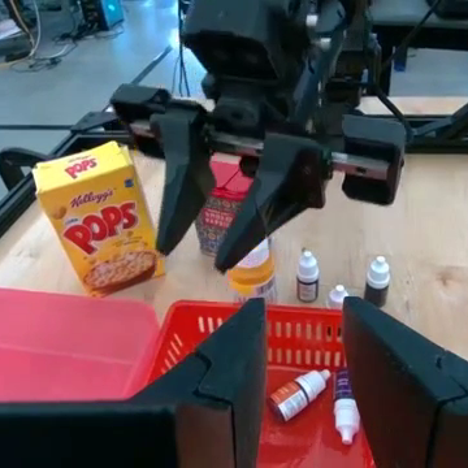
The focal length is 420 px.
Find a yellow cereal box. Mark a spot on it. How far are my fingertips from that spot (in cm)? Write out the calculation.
Where the fingertips would meet: at (301, 312), depth ≈ 11.0 cm
Yellow cereal box: at (90, 190), depth ≈ 31.5 cm
Ahead = object depth − fingertip depth = 31.5 − 11.0 = 20.5 cm
Right of the fingertips ≈ -13.9 cm
Down from the fingertips ≈ -5.5 cm
Straight-line distance = √(ahead² + right² + down²) = √(20.5² + (-13.9)² + (-5.5)²) = 25.4 cm
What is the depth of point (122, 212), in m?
0.338
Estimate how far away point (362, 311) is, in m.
0.095
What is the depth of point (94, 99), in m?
2.976
